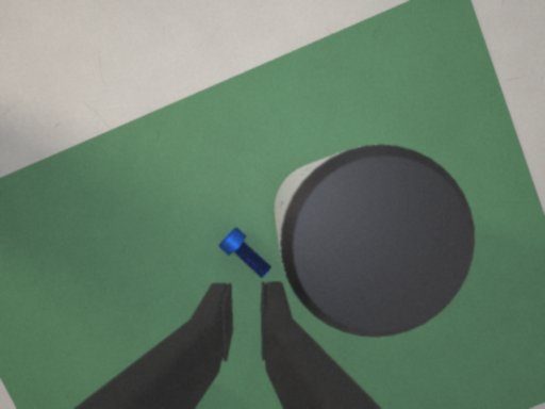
The camera's distance to the can @ (374, 239) comes out to 9.8 cm.
From where the picture was taken, the spot at (141, 153) is about 21.5 cm away.
From the lens, the spot at (462, 59) is about 21.1 cm away.
